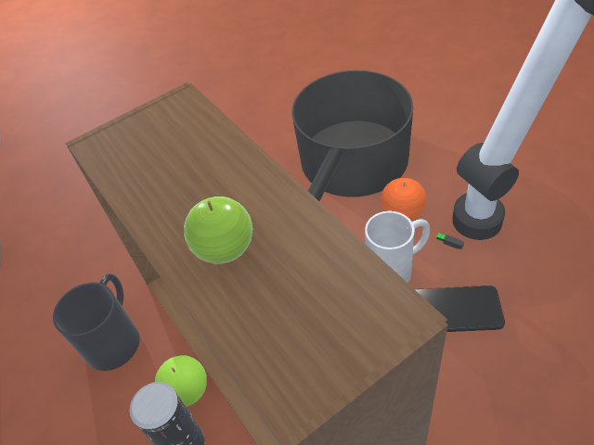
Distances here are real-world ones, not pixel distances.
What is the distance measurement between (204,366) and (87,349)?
15.5 cm

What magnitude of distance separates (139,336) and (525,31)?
994 mm

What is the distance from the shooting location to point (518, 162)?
967 mm

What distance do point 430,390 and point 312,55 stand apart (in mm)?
873

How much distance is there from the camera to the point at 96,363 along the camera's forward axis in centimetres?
78.8

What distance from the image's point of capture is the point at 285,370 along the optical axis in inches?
17.80

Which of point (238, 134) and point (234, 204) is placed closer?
point (234, 204)

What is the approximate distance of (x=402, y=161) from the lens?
37.31 inches

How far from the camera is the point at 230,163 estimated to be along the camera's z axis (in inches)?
24.08

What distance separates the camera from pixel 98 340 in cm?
74.6

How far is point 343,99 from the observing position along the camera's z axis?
1.04 meters

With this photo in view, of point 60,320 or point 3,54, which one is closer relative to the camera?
point 60,320

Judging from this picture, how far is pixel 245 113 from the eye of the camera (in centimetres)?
113.4

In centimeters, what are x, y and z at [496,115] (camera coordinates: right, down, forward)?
(37.1, -20.0, 104.9)

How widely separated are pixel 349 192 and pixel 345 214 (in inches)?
1.61

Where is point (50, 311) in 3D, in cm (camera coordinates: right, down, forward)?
(-37.9, 13.6, 88.2)

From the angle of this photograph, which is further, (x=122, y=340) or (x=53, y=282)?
(x=53, y=282)
